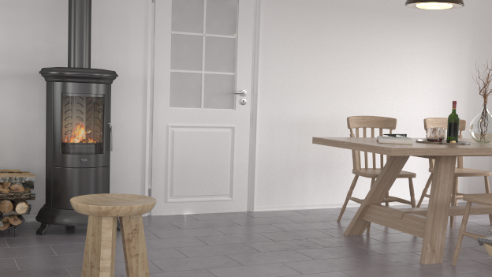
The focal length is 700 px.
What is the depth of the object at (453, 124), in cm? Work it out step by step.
Edges: (455, 100), (452, 142)
True size: about 30.2 cm
Size in the image = sqrt((455 - 452)^2 + (142 - 100)^2) = 42 px
Distance = focal length * true size / size in the image = 700 * 30.2 / 42 = 503.3 cm
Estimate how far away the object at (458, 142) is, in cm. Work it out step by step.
Edges: (416, 140), (470, 142)
True size: about 39.3 cm
Size in the image = sqrt((470 - 416)^2 + (142 - 140)^2) = 54 px
Distance = focal length * true size / size in the image = 700 * 39.3 / 54 = 509.4 cm
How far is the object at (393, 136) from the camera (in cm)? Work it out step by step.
Edges: (380, 135), (407, 136)
True size: about 18.5 cm
Size in the image = sqrt((407 - 380)^2 + (136 - 135)^2) = 27 px
Distance = focal length * true size / size in the image = 700 * 18.5 / 27 = 479.6 cm
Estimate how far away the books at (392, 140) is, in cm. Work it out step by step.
Edges: (376, 138), (414, 140)
True size: about 26.3 cm
Size in the image = sqrt((414 - 376)^2 + (140 - 138)^2) = 38 px
Distance = focal length * true size / size in the image = 700 * 26.3 / 38 = 484.5 cm
